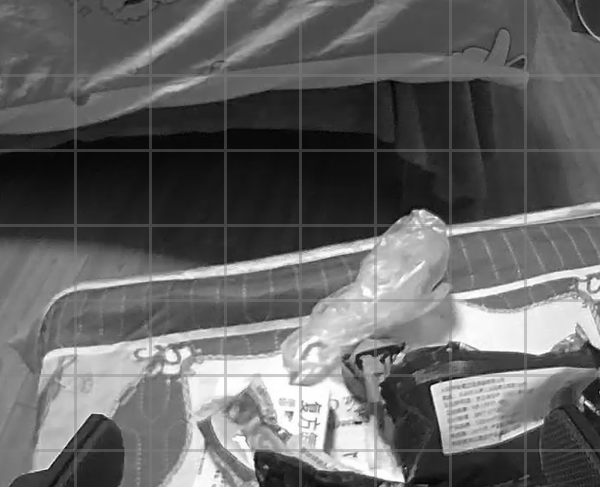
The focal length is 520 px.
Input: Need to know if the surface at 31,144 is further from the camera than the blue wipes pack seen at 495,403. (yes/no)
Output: Yes.
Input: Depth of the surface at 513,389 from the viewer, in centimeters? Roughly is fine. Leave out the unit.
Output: 24
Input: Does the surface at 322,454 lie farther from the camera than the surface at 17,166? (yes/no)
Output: No.
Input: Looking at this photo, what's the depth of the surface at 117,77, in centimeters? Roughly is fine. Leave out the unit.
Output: 63
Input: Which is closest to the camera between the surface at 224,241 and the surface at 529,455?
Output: surface at 529,455
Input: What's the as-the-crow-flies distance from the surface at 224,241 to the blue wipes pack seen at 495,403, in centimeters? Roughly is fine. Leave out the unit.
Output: 57
